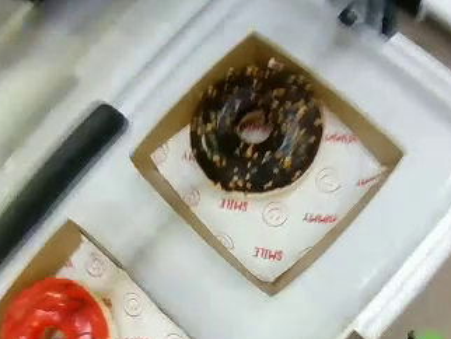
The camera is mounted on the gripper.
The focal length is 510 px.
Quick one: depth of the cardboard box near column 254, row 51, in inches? 13.9 in
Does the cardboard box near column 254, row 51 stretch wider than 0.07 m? Yes
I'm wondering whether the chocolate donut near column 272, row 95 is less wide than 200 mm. Yes
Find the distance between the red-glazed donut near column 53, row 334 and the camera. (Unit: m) 0.345 m
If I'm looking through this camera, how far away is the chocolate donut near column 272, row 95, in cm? 33.5 cm
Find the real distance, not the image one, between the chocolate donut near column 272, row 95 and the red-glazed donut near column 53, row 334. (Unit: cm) 22.8 cm
